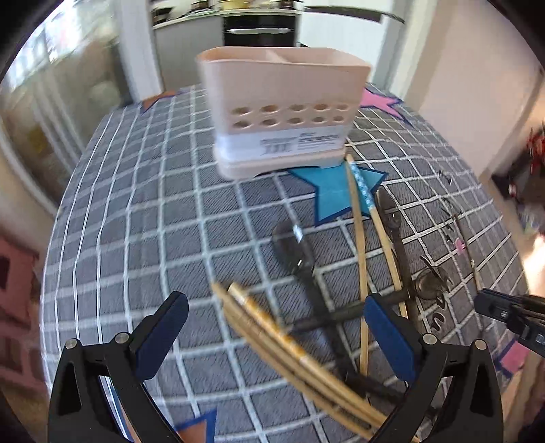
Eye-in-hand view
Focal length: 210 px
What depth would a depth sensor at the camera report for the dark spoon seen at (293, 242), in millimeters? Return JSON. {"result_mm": 299}
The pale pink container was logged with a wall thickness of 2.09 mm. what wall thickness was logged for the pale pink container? The logged wall thickness is 2.09 mm.
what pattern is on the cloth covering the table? White grid lines with stars
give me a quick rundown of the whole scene A table covered with a dark cloth holds a pale pink slotted container and a scatter of long thin utensils, some dark and some light wood-coloured. Black gripper parts come in from the lower left and right. The background is blurry, with what looks like a kitchen and some people on the right.
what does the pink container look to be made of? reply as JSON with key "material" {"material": "plastic"}
